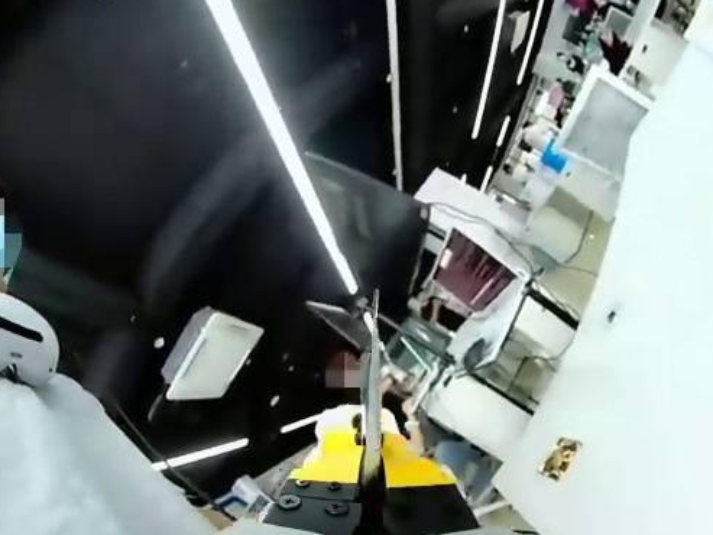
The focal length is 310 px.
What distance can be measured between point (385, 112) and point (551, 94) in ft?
11.664

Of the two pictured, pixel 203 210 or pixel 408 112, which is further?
pixel 408 112

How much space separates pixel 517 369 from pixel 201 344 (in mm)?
3038

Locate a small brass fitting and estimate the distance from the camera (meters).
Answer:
[558,459], 0.287 meters

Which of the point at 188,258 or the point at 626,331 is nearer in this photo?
the point at 626,331

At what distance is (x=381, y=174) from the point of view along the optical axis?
13.236ft

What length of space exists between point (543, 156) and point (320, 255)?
277.2 centimetres

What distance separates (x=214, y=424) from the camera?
3.610 metres

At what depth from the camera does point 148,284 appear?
2049 millimetres

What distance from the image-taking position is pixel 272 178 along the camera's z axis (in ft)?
8.416

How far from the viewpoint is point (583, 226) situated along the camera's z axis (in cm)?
306.8

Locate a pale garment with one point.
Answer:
(2, 469)

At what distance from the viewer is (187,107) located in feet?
5.274

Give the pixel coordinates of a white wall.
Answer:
(696, 310)

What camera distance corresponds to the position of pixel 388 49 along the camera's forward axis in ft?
8.349

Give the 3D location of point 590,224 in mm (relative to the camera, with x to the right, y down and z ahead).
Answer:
(2837, -640, 2935)

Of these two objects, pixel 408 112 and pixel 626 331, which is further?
pixel 408 112

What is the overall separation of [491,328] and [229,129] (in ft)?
7.015

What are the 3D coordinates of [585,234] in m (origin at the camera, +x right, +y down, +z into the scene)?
(2.781, -0.510, 2.998)

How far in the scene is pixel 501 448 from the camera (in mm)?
1474
